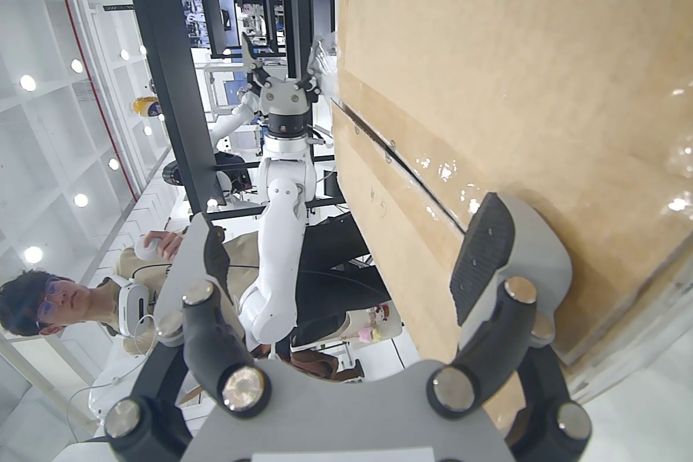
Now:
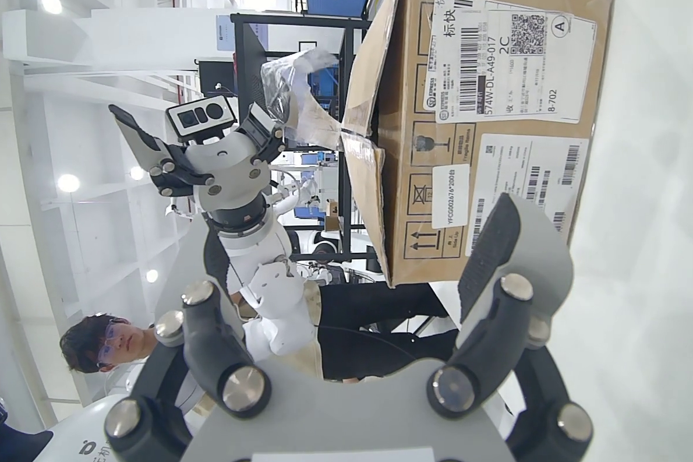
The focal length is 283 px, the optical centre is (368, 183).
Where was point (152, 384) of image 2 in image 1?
on the gripper
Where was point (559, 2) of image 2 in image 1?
out of view
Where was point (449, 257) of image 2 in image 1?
hidden
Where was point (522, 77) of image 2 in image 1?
out of view
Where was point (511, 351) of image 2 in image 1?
on the gripper
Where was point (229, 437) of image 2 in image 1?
on the gripper
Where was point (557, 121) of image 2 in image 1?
out of view
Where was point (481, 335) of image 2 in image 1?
on the gripper
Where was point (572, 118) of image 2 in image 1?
out of view
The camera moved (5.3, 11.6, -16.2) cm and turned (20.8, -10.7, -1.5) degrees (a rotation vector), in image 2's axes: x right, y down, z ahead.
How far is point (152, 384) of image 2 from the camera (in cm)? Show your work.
Same point in image 1: it moves with the camera, so can't triangulate
Depth ≈ 6.4 cm
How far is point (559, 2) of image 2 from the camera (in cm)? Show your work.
Same point in image 1: out of view, so can't triangulate
Depth ≈ 19.2 cm
